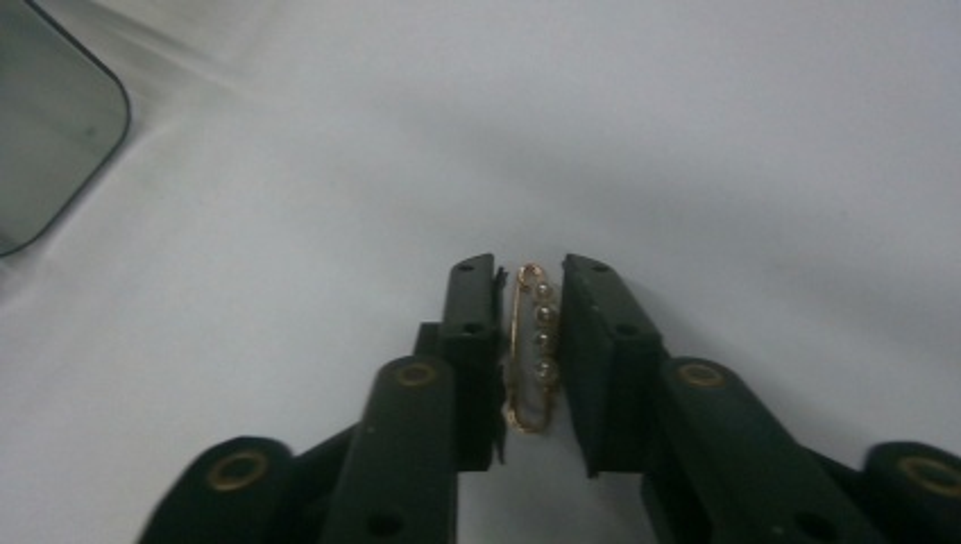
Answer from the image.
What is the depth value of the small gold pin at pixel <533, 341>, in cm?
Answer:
roughly 9.2 centimetres
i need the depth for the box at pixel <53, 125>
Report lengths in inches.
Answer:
roughly 5.8 inches
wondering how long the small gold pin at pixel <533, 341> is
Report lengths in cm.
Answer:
roughly 3.4 centimetres
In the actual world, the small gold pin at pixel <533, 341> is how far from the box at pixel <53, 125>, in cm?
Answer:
roughly 16.1 centimetres
